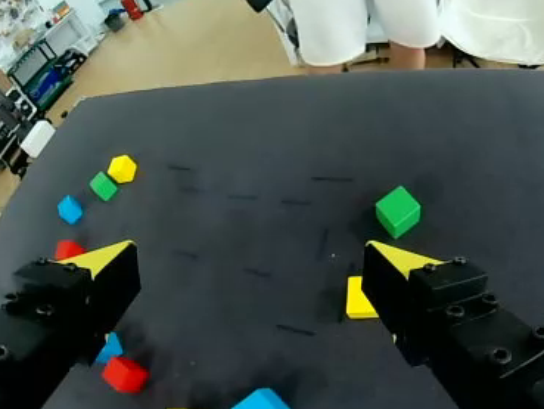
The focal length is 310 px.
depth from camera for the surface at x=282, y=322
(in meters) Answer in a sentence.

The surface at x=282, y=322 is at a depth of 0.271 m.

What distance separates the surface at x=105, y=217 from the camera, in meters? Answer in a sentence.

Measured from the camera, the surface at x=105, y=217 is 0.429 m away.

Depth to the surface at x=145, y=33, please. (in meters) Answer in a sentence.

The distance from the camera to the surface at x=145, y=33 is 3.077 m.

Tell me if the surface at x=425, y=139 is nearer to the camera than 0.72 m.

yes

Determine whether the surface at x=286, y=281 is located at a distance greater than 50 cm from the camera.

no

